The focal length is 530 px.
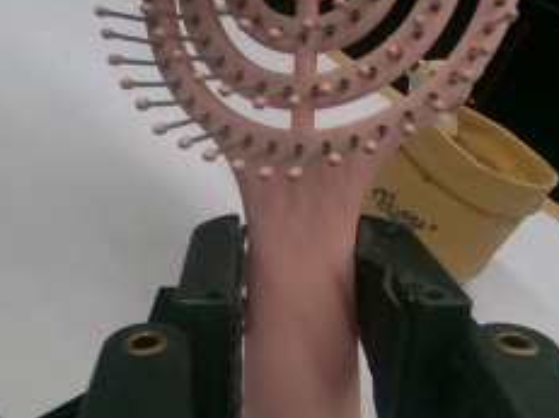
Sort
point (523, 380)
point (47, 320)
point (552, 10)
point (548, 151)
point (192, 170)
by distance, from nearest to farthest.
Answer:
1. point (523, 380)
2. point (47, 320)
3. point (192, 170)
4. point (552, 10)
5. point (548, 151)

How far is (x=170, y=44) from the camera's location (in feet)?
0.303

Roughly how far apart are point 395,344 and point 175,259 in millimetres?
165

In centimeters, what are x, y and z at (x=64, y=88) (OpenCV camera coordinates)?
(-12.8, -7.2, 30.8)

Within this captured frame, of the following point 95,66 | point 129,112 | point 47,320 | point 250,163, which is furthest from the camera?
point 95,66

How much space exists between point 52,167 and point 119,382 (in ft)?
0.689

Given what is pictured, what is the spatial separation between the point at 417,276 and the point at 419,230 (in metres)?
0.182

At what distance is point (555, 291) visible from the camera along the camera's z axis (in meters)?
0.334

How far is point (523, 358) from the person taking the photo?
0.067 meters

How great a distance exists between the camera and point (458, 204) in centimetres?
24.5

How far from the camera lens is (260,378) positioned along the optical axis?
0.286 ft

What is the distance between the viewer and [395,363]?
0.250ft

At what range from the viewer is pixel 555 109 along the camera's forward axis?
5.250ft

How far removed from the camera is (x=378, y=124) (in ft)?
0.300

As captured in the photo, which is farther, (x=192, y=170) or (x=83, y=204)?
(x=192, y=170)

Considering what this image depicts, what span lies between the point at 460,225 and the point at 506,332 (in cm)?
18.3

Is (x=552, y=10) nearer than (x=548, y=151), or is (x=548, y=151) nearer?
(x=552, y=10)

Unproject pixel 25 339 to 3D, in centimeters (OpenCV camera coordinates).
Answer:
(-8.5, 4.4, 17.1)

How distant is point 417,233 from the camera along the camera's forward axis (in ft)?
0.847

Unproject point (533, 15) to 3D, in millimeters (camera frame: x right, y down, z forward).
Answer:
(496, -379, 1062)

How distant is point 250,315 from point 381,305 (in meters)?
0.023

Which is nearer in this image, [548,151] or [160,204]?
[160,204]

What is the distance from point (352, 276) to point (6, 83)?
0.882 ft
